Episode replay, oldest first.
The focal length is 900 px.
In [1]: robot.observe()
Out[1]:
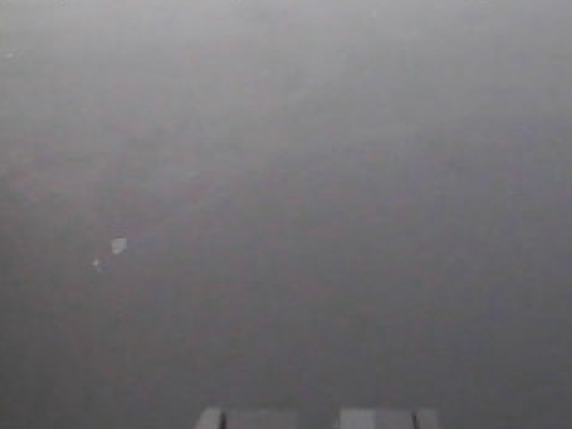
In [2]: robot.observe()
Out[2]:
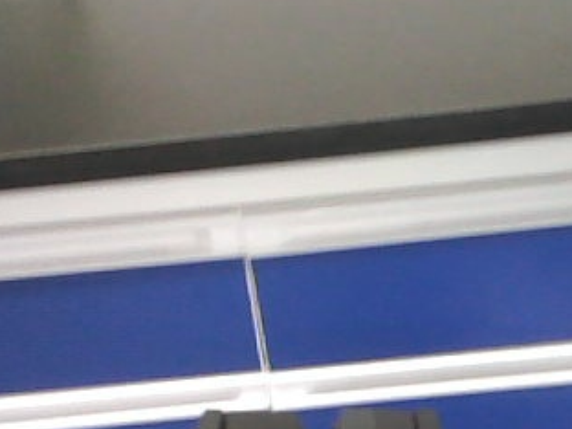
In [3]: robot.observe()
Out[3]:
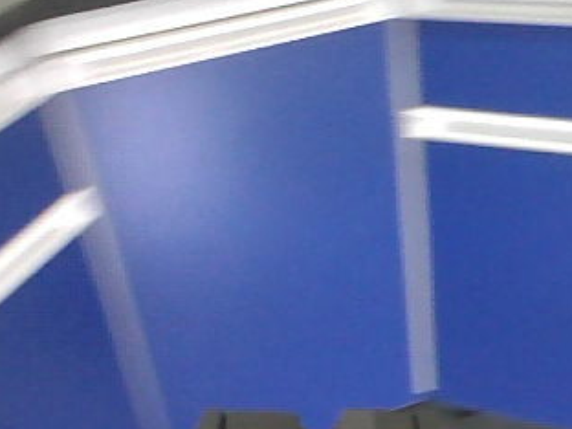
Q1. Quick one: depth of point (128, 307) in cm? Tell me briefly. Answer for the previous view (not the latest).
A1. It's 61.1 cm away.

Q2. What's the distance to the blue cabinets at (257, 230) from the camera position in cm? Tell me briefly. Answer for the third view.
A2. It's 103.1 cm away.

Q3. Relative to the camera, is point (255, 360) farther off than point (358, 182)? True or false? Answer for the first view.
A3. False.

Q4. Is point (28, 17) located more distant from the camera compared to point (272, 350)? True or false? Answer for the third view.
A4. False.

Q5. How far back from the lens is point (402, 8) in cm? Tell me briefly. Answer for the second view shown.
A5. It's about 66.4 cm away.

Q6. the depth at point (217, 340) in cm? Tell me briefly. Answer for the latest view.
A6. Roughly 108.7 cm from the viewpoint.

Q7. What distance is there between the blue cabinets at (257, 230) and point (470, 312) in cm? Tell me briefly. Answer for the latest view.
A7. Roughly 28.1 cm in a straight line.

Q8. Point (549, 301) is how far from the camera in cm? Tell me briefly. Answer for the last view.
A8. Roughly 110.2 cm.

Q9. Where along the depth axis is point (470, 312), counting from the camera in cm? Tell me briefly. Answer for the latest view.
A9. Its depth is about 108.8 cm.

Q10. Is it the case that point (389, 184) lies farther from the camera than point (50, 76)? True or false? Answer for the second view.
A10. False.

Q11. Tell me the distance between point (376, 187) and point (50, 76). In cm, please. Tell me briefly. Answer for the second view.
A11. The distance is about 24.2 cm.

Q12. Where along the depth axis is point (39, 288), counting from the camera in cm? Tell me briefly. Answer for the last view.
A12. About 90.4 cm from the camera.

